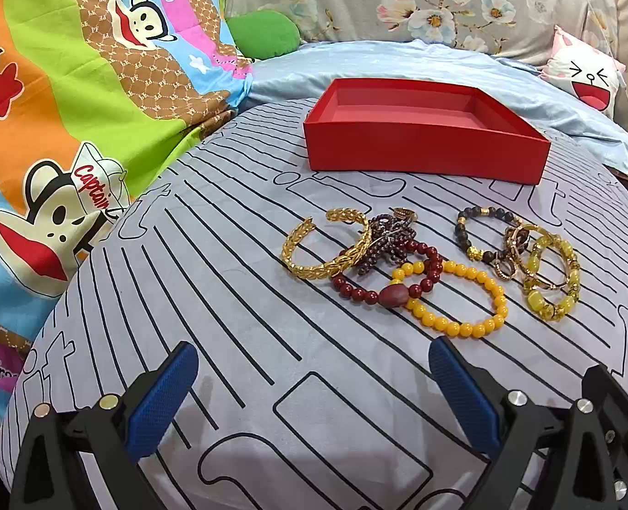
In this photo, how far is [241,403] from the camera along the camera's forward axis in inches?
4.73

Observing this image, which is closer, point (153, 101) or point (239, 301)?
point (239, 301)

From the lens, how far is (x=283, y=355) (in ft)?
0.452

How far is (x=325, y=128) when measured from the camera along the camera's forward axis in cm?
22.7

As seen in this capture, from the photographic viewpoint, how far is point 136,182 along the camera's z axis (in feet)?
1.127

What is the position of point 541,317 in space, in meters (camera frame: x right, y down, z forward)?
(0.139, 0.038, 0.127)

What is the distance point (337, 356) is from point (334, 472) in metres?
0.058

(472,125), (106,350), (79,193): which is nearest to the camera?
(106,350)

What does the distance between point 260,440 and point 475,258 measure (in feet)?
0.544

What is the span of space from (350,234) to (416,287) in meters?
0.068

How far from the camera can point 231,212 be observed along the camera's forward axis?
23.2cm

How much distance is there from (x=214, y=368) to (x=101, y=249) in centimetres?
18.9

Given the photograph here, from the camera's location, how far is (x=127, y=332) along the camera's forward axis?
0.153m

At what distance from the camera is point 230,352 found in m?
0.142

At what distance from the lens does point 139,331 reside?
0.504ft

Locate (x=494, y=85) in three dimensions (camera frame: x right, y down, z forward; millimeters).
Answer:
(413, -388, 459)

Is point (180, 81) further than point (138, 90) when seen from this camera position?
Yes

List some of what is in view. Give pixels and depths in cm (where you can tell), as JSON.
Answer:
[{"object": "open red box", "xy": [421, 146], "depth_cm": 22.3}, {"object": "green cushion", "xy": [266, 34], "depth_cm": 87.3}, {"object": "bright cartoon blanket", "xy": [36, 121]}, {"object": "dark red bead bracelet", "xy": [385, 276]}, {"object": "orange bead bracelet", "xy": [458, 302]}, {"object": "gold cuff", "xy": [327, 247], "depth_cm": 19.1}]
